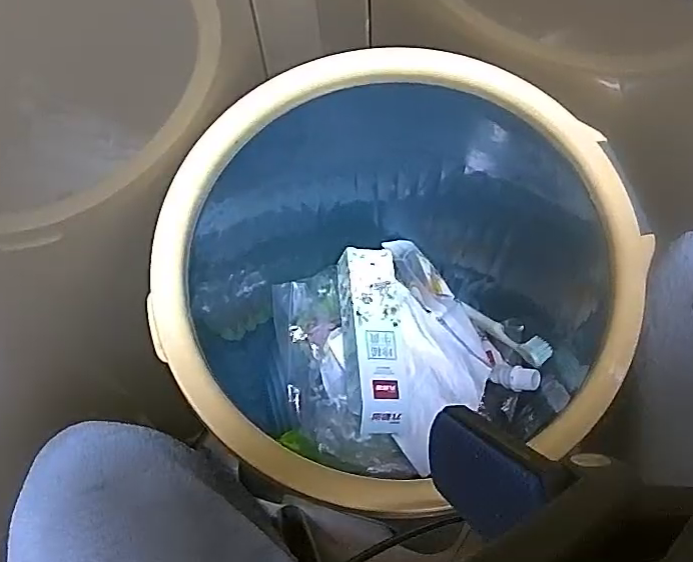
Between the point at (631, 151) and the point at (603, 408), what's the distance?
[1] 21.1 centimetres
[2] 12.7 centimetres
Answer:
1
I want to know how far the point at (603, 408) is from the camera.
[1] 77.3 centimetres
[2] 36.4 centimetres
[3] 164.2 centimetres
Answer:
2
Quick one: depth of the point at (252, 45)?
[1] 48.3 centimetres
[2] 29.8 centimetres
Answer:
1
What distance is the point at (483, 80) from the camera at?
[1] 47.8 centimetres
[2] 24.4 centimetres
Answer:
1
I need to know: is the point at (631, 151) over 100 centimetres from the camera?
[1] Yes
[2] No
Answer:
2
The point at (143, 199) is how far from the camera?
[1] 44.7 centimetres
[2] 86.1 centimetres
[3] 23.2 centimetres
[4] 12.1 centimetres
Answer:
1
